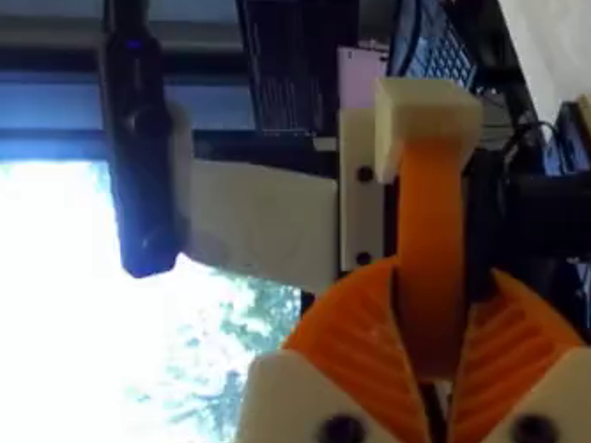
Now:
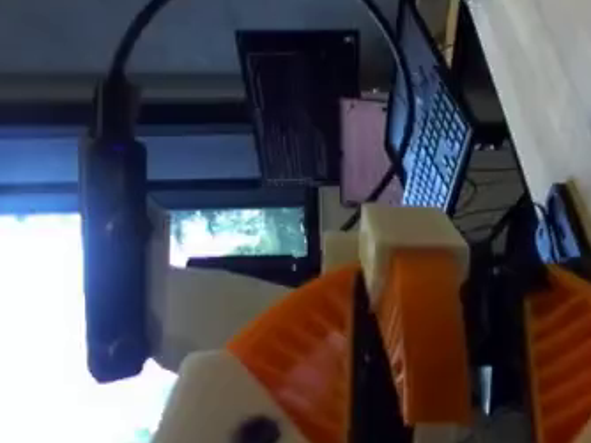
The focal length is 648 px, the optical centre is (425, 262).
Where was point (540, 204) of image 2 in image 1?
[549, 123]
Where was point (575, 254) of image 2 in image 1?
[585, 166]
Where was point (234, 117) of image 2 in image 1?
[230, 69]
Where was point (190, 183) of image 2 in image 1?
hidden
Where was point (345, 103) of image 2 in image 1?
[343, 52]
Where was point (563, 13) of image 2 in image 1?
out of view
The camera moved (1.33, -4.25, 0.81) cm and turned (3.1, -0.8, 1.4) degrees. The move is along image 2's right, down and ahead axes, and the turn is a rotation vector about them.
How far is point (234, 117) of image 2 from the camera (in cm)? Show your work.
Same point in image 1: (230, 69)
Lens distortion: small
Corrected for the turn = (230, 69) rotated by (-3.1, 0.8, -1.4) degrees = (238, 112)
Parallax in y = 112 − 117 = -5 px, too small to triangulate
Estimated depth ≈ 424.1 cm
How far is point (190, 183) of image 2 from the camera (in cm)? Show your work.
Same point in image 1: hidden, so can't triangulate
Estimated depth ≈ 403.9 cm
